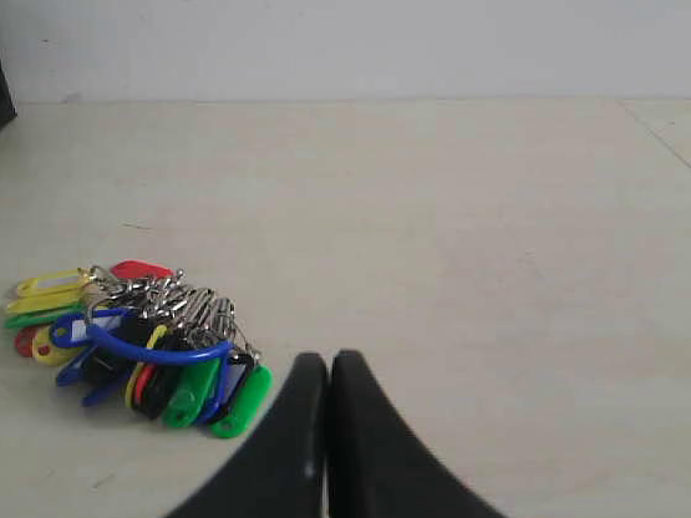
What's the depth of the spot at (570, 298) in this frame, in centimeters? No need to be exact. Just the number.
41
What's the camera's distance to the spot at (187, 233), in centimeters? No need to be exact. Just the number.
46
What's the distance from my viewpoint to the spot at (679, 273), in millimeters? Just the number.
434
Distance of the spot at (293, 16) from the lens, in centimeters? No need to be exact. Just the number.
59
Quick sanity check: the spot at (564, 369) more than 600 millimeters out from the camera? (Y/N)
N
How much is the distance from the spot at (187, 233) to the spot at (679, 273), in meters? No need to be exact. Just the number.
0.35
